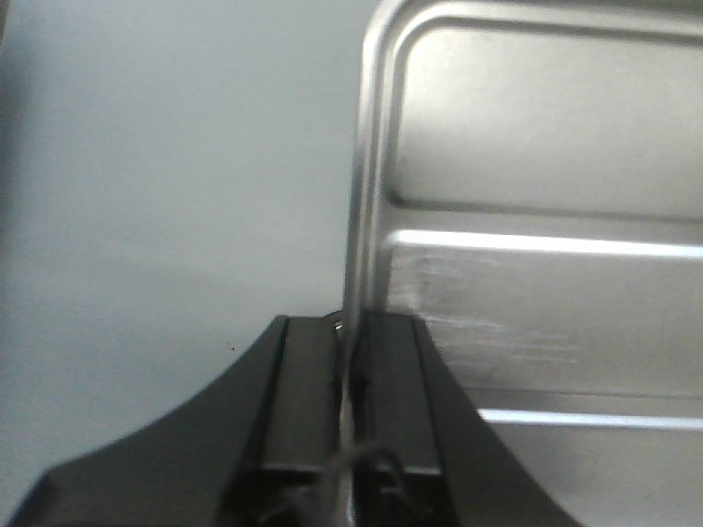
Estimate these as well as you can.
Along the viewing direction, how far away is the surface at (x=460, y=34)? 117 mm
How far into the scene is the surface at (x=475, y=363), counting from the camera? 131 mm
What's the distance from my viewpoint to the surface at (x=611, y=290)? 129 mm
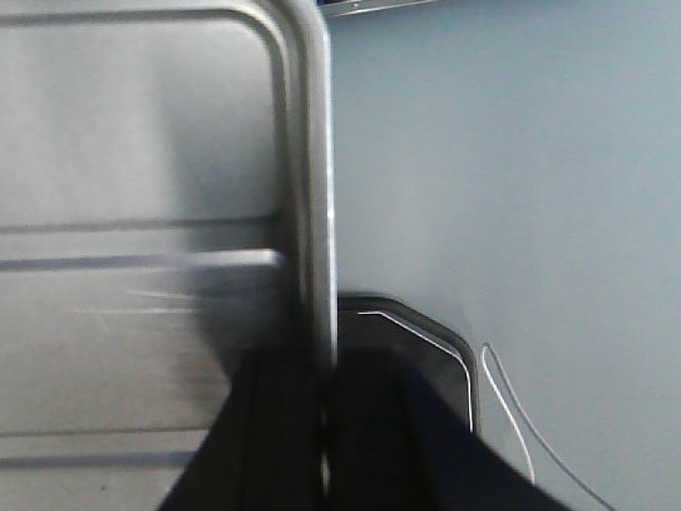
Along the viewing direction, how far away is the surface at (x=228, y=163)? 114 mm
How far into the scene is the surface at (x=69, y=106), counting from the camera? 110 mm
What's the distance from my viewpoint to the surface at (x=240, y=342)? 125 mm
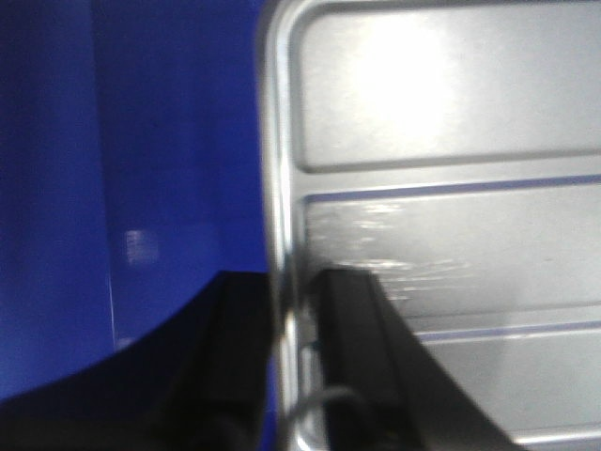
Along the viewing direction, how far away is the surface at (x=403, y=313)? 123 mm
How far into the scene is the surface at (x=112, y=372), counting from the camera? 70 mm
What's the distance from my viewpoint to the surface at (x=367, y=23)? 109 mm
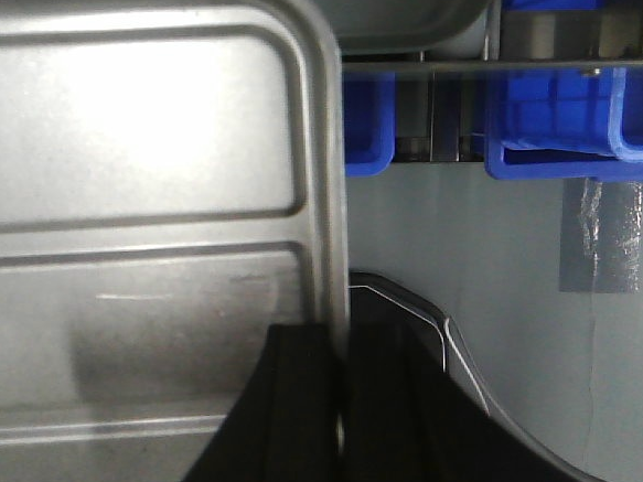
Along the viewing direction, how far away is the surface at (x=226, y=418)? 85 mm
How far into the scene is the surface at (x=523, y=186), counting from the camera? 991 mm
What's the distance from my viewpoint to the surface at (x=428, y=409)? 83 mm
